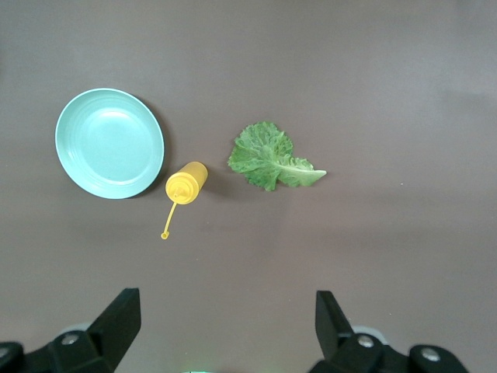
With the gripper as reference, the green lettuce leaf located at (261, 155) sits to the right.
The yellow squeeze bottle located at (183, 186) is positioned to the gripper's left.
From the lens, the yellow squeeze bottle located at (183, 186) is about 42.5 cm away.
